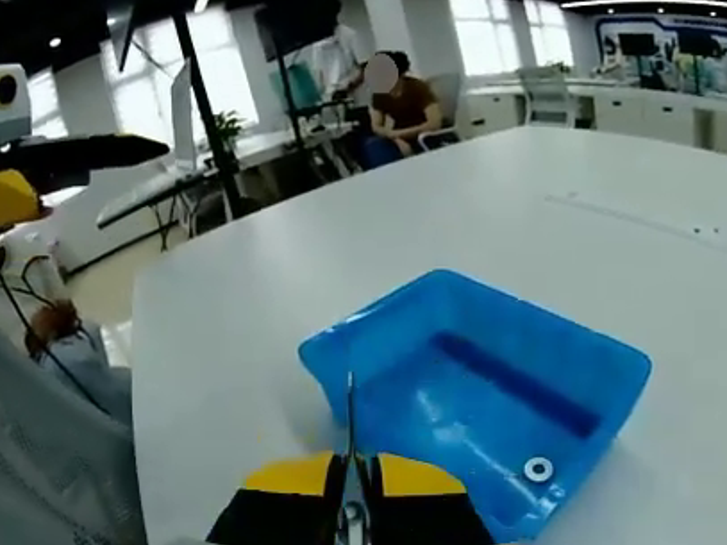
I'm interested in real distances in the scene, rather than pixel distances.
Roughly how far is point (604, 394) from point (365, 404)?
0.146 metres

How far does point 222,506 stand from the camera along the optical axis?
0.591ft

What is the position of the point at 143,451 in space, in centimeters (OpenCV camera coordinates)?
(-16.2, 13.3, 22.3)

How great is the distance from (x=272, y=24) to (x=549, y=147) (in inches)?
61.65

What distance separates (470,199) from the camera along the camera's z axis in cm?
54.2

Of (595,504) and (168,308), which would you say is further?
(168,308)

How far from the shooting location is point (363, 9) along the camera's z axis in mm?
3905

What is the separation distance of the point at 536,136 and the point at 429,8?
10.435 feet

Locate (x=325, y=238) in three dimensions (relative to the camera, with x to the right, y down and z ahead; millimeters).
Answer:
(-52, -47, 518)

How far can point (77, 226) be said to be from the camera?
3.296 meters

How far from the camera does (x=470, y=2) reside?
13.602 ft

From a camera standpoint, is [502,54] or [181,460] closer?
[181,460]

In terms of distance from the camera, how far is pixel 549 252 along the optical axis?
357 mm

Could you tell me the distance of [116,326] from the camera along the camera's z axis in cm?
207.7

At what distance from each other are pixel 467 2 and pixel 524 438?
5.669 meters

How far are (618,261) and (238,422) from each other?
14.45 inches

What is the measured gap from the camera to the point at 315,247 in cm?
49.9

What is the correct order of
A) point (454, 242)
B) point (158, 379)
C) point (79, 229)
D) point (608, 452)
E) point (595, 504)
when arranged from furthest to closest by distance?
point (79, 229)
point (454, 242)
point (158, 379)
point (608, 452)
point (595, 504)

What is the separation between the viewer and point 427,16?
3102 mm

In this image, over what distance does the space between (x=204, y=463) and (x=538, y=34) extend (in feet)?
22.393

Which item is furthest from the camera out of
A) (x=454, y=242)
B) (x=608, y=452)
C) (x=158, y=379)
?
(x=454, y=242)

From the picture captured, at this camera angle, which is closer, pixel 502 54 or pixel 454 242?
pixel 454 242

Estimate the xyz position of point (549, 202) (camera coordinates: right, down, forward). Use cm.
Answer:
(25.6, -9.5, 47.0)
